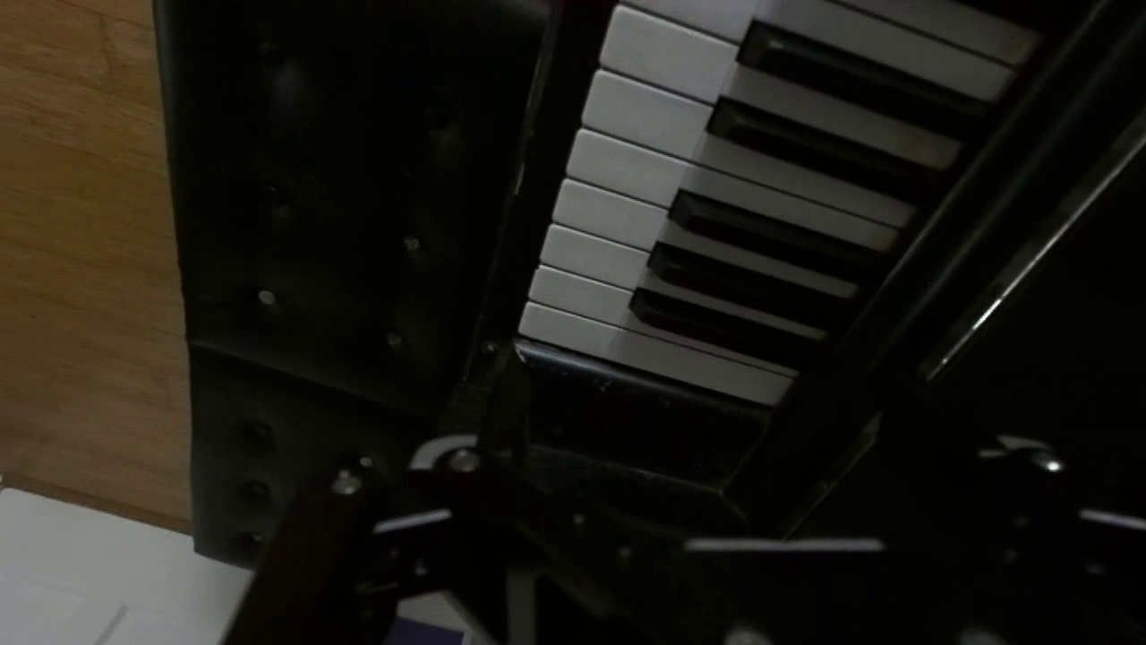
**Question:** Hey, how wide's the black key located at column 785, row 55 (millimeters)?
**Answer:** approx. 15 millimeters

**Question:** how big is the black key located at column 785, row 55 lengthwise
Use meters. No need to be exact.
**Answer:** approx. 0.10 meters

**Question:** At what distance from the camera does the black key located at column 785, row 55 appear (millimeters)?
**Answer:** approx. 232 millimeters

